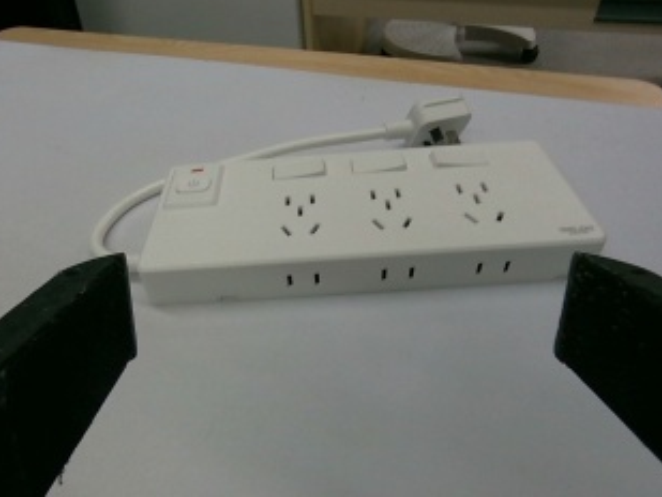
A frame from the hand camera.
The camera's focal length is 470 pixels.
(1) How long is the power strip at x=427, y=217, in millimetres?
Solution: Approximately 211 mm
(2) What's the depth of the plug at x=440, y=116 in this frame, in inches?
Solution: Approximately 11.0 in
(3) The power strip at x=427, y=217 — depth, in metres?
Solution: Approximately 0.223 m
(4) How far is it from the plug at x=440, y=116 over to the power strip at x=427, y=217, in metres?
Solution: Approximately 0.089 m
